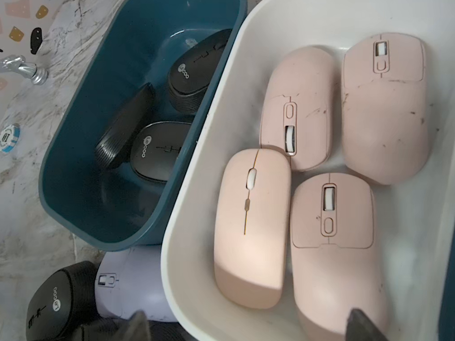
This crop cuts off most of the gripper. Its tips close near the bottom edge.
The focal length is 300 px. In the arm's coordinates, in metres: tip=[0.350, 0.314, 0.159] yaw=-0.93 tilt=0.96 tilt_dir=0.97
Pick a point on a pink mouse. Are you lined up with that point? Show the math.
Pink mouse: pixel (333, 242)
Spot straight below the gripper: (322, 316)
Gap right in the picture ≈ 0.012 m
Gap up in the picture ≈ 0.040 m
Picture right, in the arm's axes = (cos(yaw), sin(yaw)) = (cos(-0.93), sin(-0.93)) = (0.598, -0.802)
Picture up, in the arm's axes = (-sin(yaw), cos(yaw)) = (0.802, 0.598)
Move = gap right · picture right + gap up · picture up = 0.012 · (0.598, -0.802) + 0.040 · (0.802, 0.598) = (0.039, 0.014) m
New position = tip + move = (0.350, 0.314) + (0.039, 0.014) = (0.389, 0.328) m
Length of the move = √(0.039² + 0.014²) = 0.041 m
Lined up (within 0.02 m)? 0.041 ≥ 0.02, so no
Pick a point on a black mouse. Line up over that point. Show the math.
Black mouse: pixel (190, 72)
Spot straight below the gripper: (322, 316)
Gap right in the picture ≈ -0.107 m
Gap up in the picture ≈ 0.197 m
Picture right, in the arm's axes = (cos(yaw), sin(yaw)) = (cos(-0.93), sin(-0.93)) = (0.598, -0.802)
Picture up, in the arm's axes = (-sin(yaw), cos(yaw)) = (0.802, 0.598)
Move = gap right · picture right + gap up · picture up = -0.107 · (0.598, -0.802) + 0.197 · (0.802, 0.598) = (0.094, 0.204) m
New position = tip + move = (0.350, 0.314) + (0.094, 0.204) = (0.444, 0.518) m
Length of the move = √(0.094² + 0.204²) = 0.225 m
Lined up before moving (within 0.02 m)? 0.225 ≥ 0.02, so no
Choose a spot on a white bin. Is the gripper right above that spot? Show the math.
White bin: pixel (328, 13)
Spot straight below the gripper: (322, 316)
Gap right in the picture ≈ 0.027 m
Gap up in the picture ≈ 0.205 m
Picture right, in the arm's axes = (cos(yaw), sin(yaw)) = (cos(-0.93), sin(-0.93)) = (0.598, -0.802)
Picture up, in the arm's axes = (-sin(yaw), cos(yaw)) = (0.802, 0.598)
Move = gap right · picture right + gap up · picture up = 0.027 · (0.598, -0.802) + 0.205 · (0.802, 0.598) = (0.181, 0.101) m
New position = tip + move = (0.350, 0.314) + (0.181, 0.101) = (0.531, 0.415) m
Length of the move = √(0.181² + 0.101²) = 0.207 m
Lined up (within 0.02 m)? 0.207 ≥ 0.02, so no
